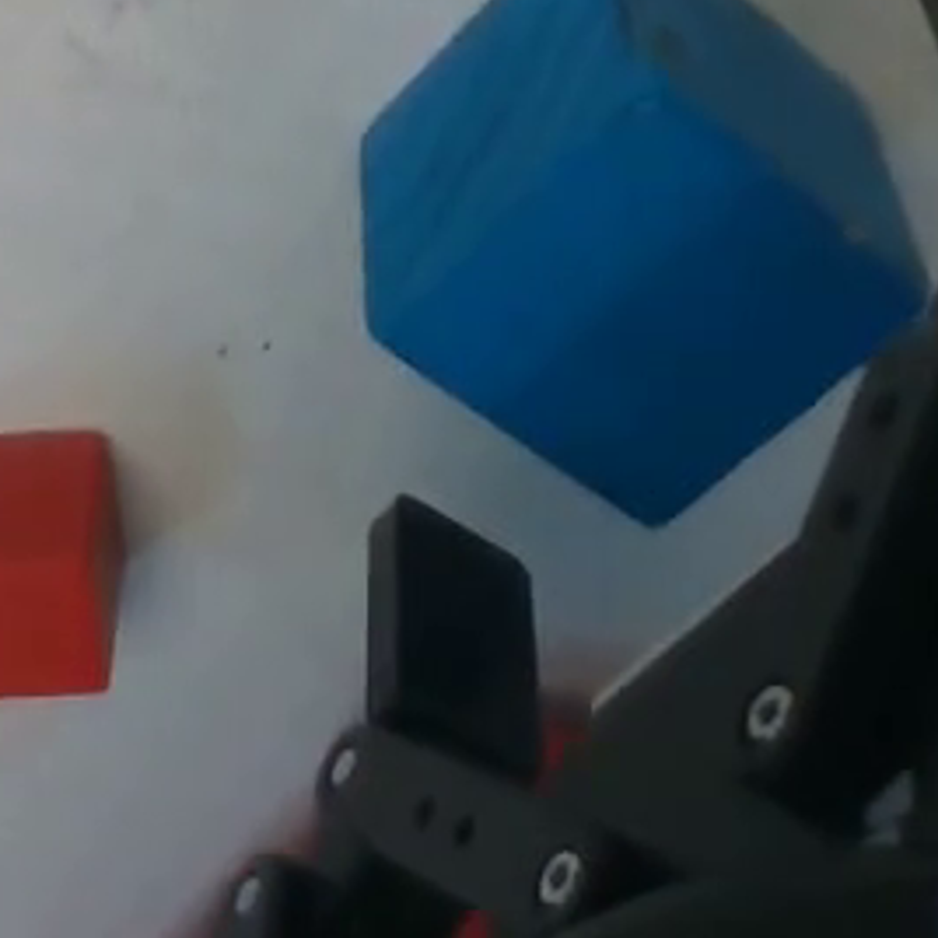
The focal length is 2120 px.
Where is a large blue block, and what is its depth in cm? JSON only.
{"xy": [642, 236], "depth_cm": 24.7}
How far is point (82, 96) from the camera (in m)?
0.288
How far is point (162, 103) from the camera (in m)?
0.289
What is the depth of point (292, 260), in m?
0.306
